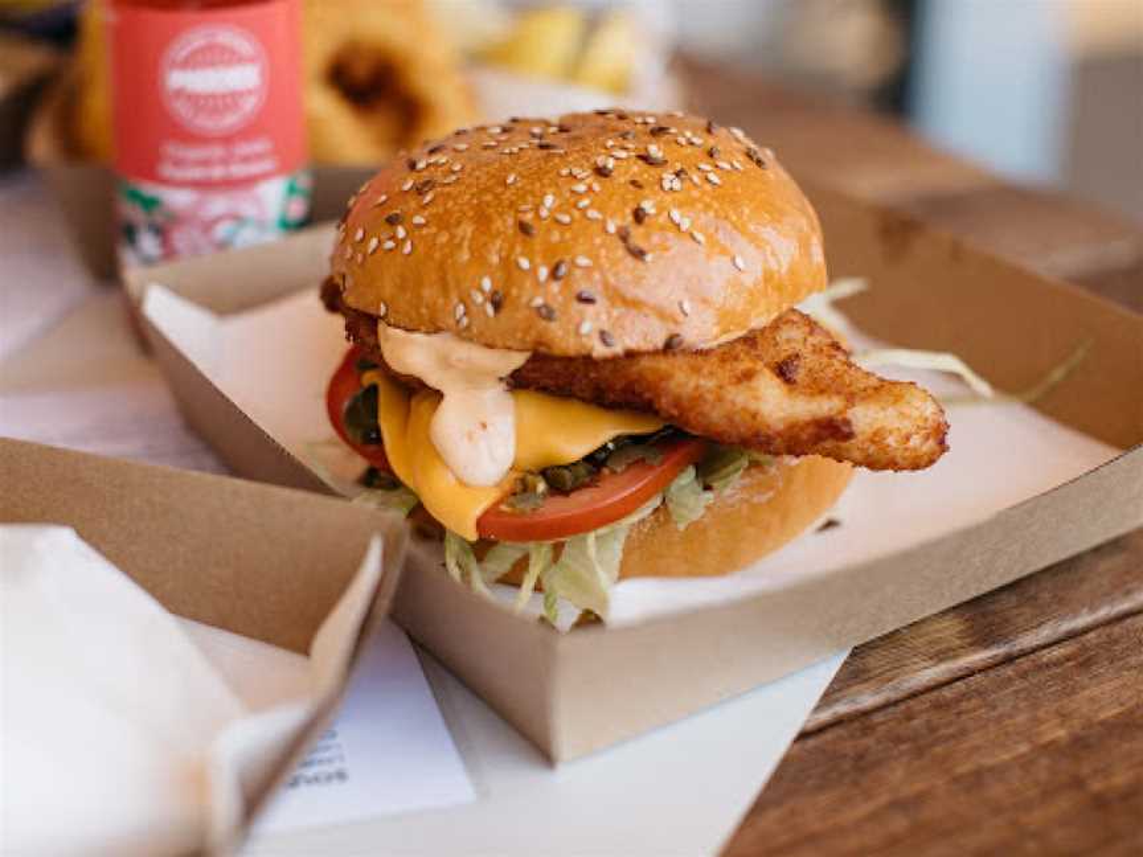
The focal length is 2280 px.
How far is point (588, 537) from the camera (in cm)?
51.2
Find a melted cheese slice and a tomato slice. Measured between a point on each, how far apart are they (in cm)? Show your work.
Melted cheese slice: pixel (533, 446), depth: about 51.3 cm
Tomato slice: pixel (593, 499), depth: about 50.9 cm
Difference in the image plane: about 1.8 cm
Depth difference = 51.3 - 50.9 = 0.4 cm
Distance = sqrt(difference in the image plane^2 + depth difference^2) = sqrt(1.8^2 + 0.4^2) = 1.8 cm
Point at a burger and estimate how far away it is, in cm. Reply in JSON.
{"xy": [602, 353], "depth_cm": 49.9}
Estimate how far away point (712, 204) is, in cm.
51.8
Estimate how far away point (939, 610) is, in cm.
51.2
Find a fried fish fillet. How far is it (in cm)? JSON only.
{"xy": [746, 392], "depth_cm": 50.3}
